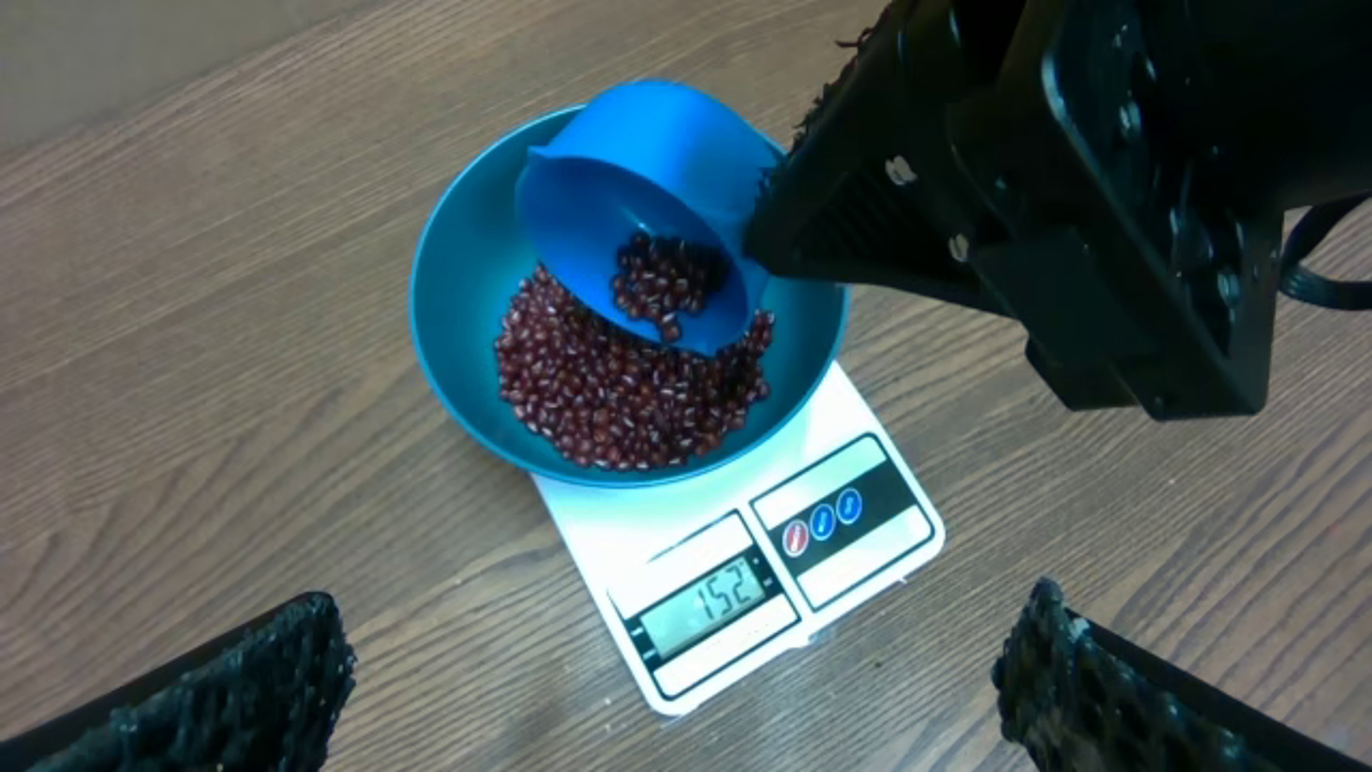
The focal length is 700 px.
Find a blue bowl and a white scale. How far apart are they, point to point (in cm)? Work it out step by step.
Blue bowl: at (474, 260), depth ≈ 30.0 cm
White scale: at (732, 556), depth ≈ 30.8 cm
Gap in the image plane ≈ 17.0 cm
Depth gap = 30.8 − 30.0 = 0.8 cm
Straight-line distance = √(gap in the image plane² + depth gap²) = √(17.0² + 0.8²) = 17.0 cm
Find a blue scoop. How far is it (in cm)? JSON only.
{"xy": [654, 164], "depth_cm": 18.5}
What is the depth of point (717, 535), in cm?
31.0
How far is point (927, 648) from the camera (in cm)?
30.9
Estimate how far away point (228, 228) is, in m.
0.399
